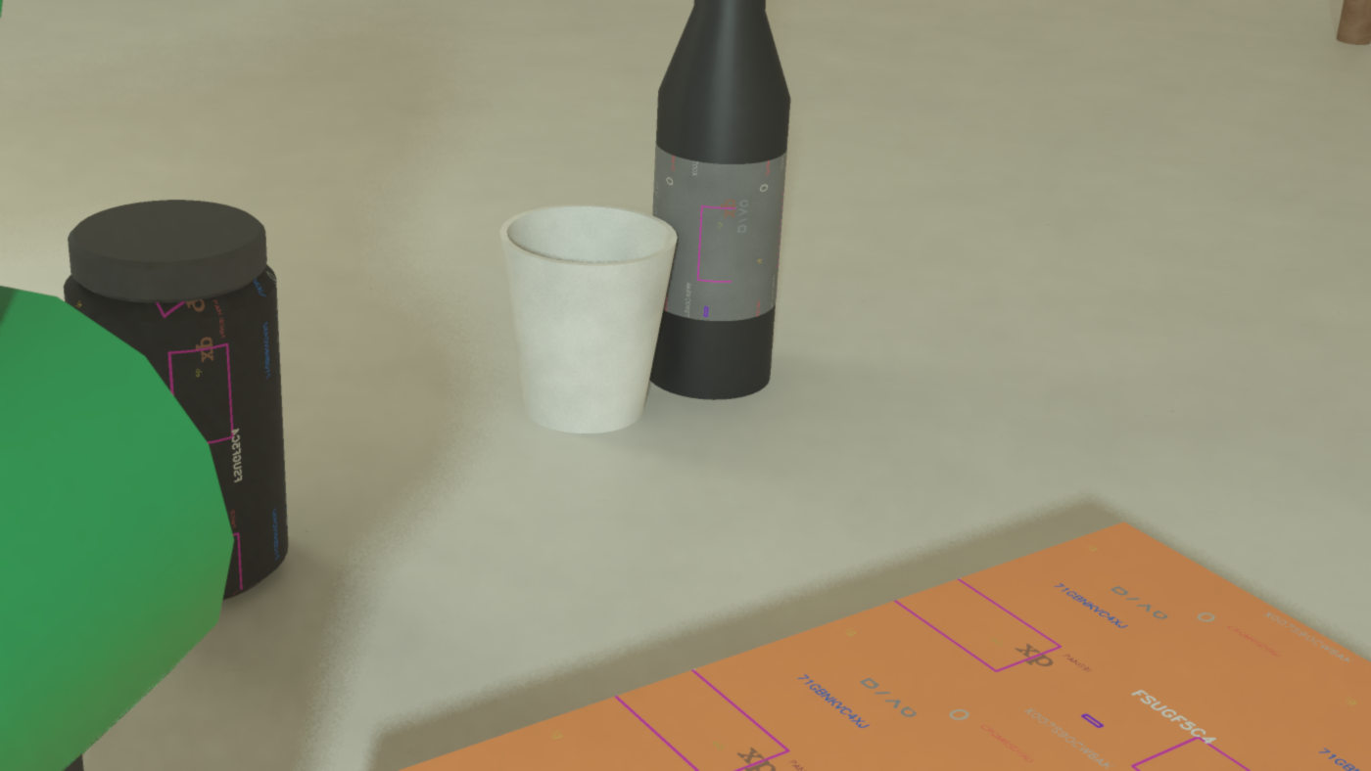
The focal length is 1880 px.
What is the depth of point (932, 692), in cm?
56.2
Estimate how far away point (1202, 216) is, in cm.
115.4
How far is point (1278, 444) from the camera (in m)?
0.864
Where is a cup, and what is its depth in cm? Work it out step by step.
Position in the image: (586, 310)
Opposite edges: (589, 204), (589, 432)
Size in pixels = 432 - 204 = 228 px
True size ≈ 10.7 cm
Distance from the camera = focal length × true size / size in pixels = 1880 × 10.7 / 228 = 88.2 cm
